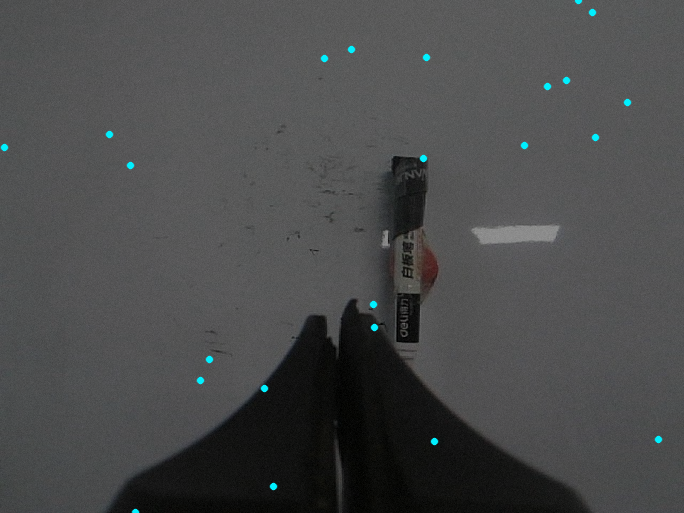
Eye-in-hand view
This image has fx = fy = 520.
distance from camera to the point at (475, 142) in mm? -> 333 mm
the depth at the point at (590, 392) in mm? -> 318 mm
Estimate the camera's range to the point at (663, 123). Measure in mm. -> 332 mm
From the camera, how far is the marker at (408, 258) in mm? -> 302 mm
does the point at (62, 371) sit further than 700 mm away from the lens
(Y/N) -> N
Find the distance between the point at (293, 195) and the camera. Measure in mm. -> 330 mm
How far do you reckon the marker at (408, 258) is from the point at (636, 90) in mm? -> 184 mm
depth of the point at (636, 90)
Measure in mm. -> 334 mm
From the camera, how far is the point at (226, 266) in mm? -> 326 mm
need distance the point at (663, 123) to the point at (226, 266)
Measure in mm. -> 288 mm
